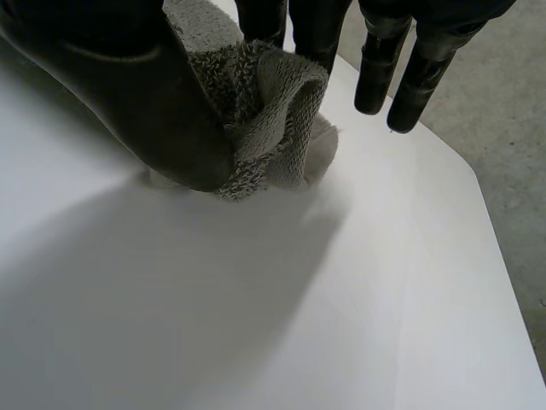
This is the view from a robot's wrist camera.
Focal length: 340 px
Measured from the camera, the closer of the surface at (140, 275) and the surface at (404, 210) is the surface at (140, 275).
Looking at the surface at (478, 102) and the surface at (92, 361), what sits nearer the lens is the surface at (92, 361).
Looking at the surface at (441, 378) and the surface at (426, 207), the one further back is the surface at (426, 207).
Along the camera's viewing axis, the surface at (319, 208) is 202 mm out.
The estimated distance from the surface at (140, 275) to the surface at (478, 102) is 630 mm.
